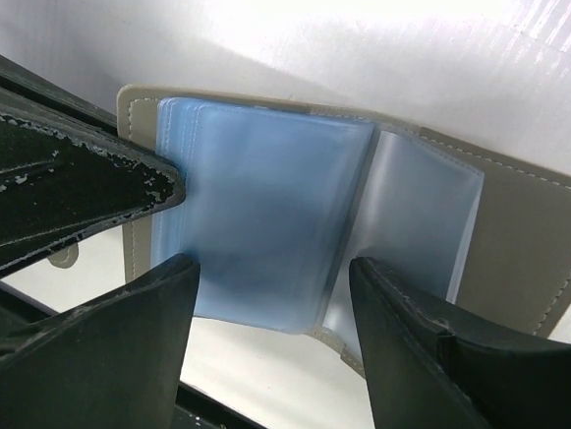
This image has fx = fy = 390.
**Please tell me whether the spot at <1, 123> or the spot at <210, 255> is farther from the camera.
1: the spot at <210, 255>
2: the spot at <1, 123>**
1

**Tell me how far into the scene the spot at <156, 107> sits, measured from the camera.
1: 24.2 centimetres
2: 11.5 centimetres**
2

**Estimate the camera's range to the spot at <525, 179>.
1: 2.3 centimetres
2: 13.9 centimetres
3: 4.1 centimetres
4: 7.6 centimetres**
2

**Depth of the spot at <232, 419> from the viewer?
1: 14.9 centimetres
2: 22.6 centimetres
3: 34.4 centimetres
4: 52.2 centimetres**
2

